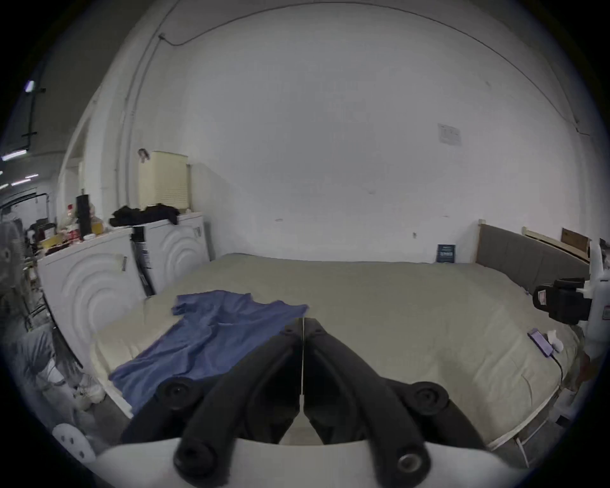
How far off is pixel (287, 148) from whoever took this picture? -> ~1149 mm
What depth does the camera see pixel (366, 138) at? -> ~1048 mm
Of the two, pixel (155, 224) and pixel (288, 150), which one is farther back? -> pixel (288, 150)
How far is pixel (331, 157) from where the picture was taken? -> ~1120 mm
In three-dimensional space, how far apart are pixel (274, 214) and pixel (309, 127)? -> ~674 mm
